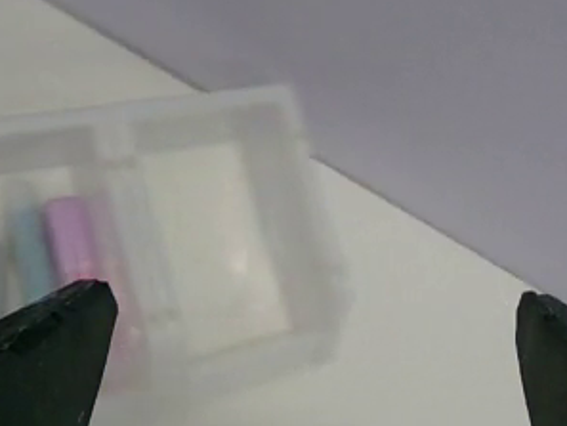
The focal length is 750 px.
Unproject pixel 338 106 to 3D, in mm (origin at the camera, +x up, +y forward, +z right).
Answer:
(70, 488, 37)

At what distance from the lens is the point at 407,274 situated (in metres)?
0.57

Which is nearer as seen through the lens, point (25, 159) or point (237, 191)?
point (25, 159)

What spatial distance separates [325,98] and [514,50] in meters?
0.14

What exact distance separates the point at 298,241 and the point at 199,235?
0.217 ft

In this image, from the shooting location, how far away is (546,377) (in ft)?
0.40

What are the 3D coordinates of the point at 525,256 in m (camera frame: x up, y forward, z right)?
(-0.034, 0.576, 0.191)

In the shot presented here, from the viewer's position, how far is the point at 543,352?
126 millimetres

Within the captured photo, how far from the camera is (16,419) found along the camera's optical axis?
0.368ft

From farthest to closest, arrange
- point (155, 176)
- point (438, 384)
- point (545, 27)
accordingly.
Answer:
point (438, 384) → point (155, 176) → point (545, 27)

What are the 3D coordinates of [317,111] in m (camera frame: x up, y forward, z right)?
(0.068, 0.504, 0.024)

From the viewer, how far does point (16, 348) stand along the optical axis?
0.367 ft

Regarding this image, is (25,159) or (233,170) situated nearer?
(25,159)

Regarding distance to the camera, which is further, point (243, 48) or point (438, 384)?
point (438, 384)

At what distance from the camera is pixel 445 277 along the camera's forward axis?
57.9 centimetres

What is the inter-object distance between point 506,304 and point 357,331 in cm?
14.1

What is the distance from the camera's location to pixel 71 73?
50.1 cm

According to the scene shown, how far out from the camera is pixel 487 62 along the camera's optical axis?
1.290ft

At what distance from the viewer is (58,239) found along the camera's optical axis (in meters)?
0.46

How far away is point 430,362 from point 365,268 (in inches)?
3.42

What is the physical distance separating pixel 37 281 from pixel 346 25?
0.755 feet

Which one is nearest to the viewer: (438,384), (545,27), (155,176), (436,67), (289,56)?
(545,27)

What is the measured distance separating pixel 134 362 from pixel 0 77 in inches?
7.79
